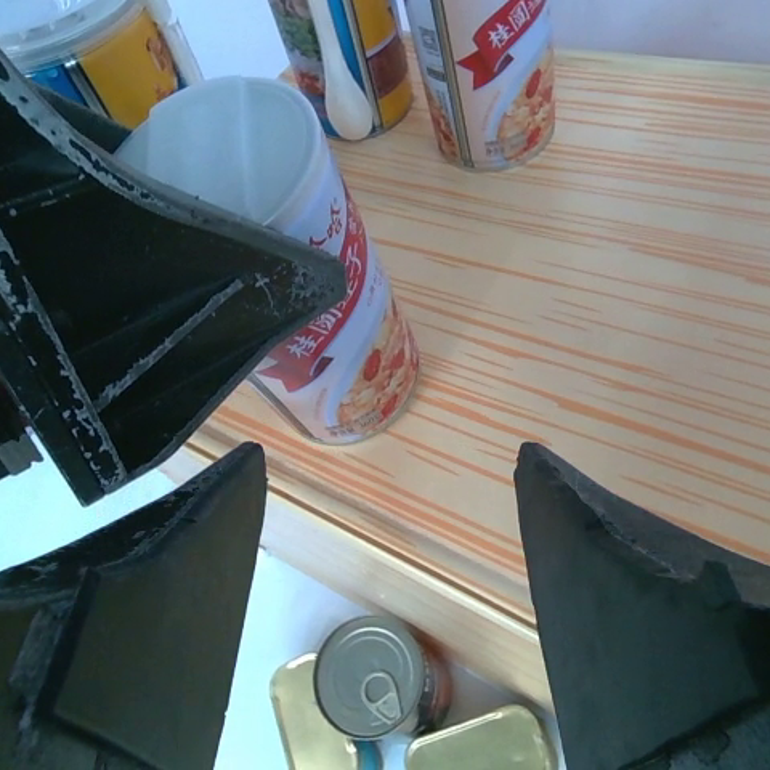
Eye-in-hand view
**If this photo were flipped top-to-bottom, on which side of centre would the gold tin at (x=507, y=738) be: left or right?**
right

**From the camera's viewpoint, would 'go left of the dark can at (x=382, y=680)' be a good hint for finding the white lid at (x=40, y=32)?**
yes

**Suppose each object is pasted where the other one was. Is the white lid now to the right or left of the dark can at (x=382, y=680)?**
right

**To push the gold tin at (x=507, y=738) off the farther of the photo's left and right edges, which side of it do I poke, right or left?**
right

**Which of the dark can at (x=382, y=680) or the white lid leaves more empty space between itself and the top of the image?**
the dark can

**If they were exactly equal in size, which would fill more of the frame: the dark can at (x=382, y=680) or the white lid?**
the white lid

